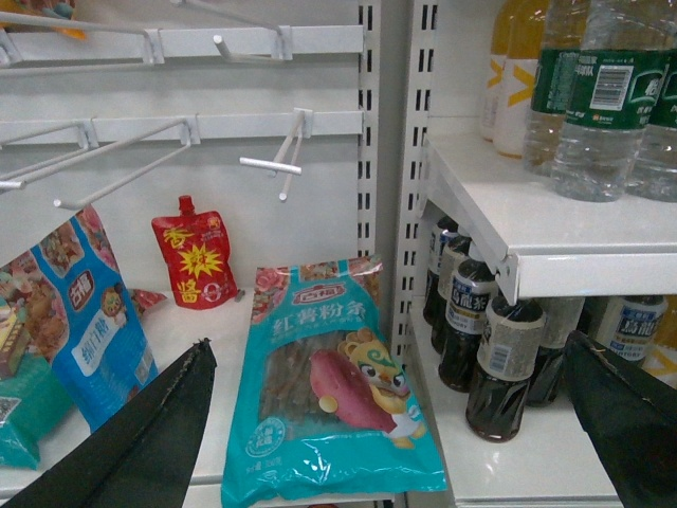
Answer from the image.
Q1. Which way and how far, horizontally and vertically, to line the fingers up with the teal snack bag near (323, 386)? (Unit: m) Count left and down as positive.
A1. +0.032, +0.267

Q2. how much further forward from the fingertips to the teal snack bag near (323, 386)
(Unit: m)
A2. 0.241

